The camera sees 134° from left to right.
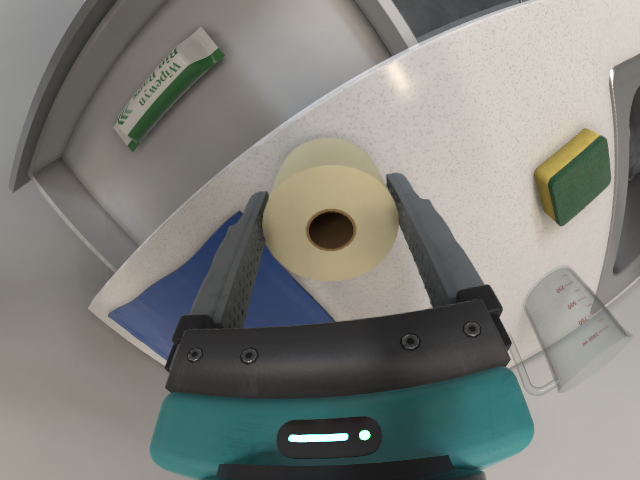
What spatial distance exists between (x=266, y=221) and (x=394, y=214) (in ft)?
0.216

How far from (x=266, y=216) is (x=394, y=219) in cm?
6.6

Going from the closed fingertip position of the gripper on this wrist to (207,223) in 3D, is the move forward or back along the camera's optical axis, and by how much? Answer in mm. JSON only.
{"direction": "forward", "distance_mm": 80}

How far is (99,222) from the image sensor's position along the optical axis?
1.218 feet

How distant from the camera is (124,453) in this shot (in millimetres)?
284

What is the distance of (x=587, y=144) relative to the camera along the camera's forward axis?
0.163 meters

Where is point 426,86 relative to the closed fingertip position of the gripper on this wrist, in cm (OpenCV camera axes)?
(7.6, -8.8, 0.8)

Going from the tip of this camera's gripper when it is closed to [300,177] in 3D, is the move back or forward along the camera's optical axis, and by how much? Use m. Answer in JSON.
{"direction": "back", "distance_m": 0.040}

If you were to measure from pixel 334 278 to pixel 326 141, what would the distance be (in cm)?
8.3

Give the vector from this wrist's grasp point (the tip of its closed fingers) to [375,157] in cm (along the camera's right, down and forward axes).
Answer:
(3.9, -3.8, 4.4)

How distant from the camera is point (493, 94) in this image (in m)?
0.172

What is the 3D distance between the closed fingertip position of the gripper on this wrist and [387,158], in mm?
76

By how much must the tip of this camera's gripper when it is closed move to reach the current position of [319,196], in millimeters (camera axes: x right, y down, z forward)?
(-5, 7, -35)

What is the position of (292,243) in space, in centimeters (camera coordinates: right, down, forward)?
(-1.5, 0.2, 14.7)

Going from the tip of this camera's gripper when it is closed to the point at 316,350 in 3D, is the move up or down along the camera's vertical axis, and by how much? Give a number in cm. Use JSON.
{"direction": "down", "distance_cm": 5.3}

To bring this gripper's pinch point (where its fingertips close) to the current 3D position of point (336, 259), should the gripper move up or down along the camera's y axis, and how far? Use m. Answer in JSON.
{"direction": "down", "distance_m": 0.039}

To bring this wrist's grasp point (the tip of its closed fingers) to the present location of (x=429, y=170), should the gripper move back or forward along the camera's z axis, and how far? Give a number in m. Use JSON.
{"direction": "forward", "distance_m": 0.049}

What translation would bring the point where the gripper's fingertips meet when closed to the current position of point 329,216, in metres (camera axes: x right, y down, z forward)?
(0.001, 0.013, 0.012)

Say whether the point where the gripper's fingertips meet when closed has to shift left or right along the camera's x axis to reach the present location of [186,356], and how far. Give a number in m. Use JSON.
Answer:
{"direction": "left", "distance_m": 0.039}

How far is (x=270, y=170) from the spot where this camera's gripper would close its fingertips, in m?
0.074
